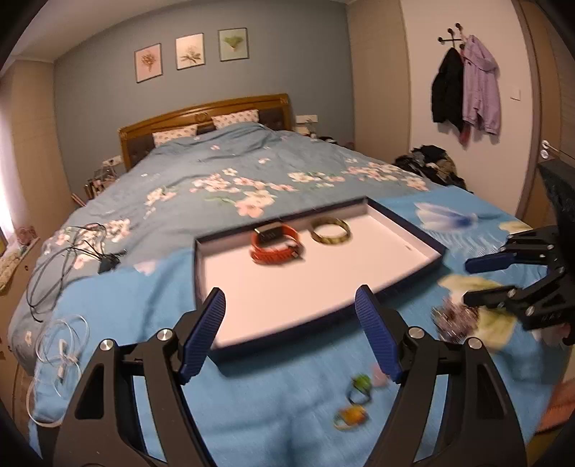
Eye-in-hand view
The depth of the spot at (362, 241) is 316 mm.
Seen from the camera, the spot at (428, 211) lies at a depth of 381 mm.
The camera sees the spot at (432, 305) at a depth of 201 mm.
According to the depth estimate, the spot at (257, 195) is 627 mm from the camera.
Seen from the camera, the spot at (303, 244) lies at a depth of 322 mm.
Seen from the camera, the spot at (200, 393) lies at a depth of 140 mm.
